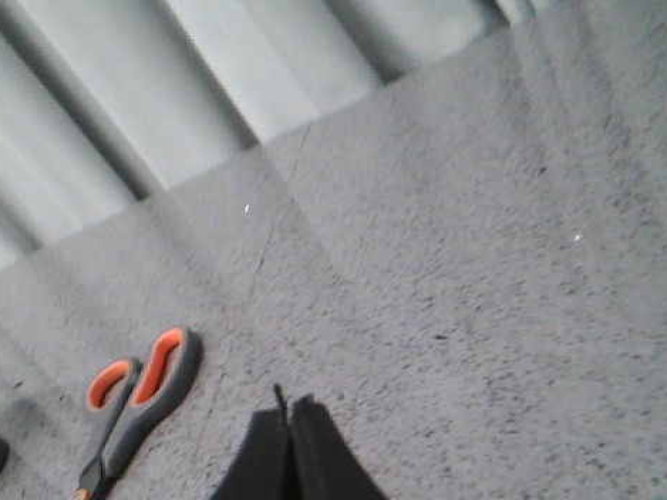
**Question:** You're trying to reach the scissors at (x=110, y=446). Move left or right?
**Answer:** Left, that's it.

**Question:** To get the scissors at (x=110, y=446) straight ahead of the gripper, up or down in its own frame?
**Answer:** You'd move down.

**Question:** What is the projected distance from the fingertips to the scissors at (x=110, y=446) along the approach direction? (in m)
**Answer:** 0.200 meters along the approach axis.

